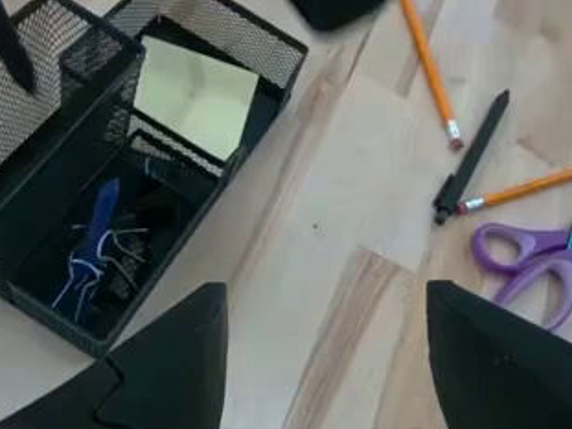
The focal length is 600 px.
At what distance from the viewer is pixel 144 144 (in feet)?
1.076

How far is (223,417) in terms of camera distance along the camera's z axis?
286 mm

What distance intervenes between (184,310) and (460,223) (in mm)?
292

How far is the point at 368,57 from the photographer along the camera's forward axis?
394 mm

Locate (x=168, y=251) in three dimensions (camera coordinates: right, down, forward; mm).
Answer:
(-58, 18, 294)

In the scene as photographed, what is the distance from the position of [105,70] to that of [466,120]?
0.758ft

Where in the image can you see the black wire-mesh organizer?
(76, 172)

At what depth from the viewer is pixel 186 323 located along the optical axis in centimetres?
8.7

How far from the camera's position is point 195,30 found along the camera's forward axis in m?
0.364

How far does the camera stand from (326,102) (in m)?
0.373

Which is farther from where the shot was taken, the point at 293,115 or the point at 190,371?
the point at 293,115

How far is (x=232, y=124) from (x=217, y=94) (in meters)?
0.022

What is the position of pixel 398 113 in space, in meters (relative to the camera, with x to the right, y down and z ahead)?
(0.071, -0.065, 0.381)

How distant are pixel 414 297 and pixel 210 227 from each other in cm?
11.9

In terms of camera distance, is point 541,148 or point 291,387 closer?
point 291,387

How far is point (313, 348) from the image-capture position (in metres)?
0.309

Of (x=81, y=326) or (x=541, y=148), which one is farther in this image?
(x=541, y=148)

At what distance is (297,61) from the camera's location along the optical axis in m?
0.351
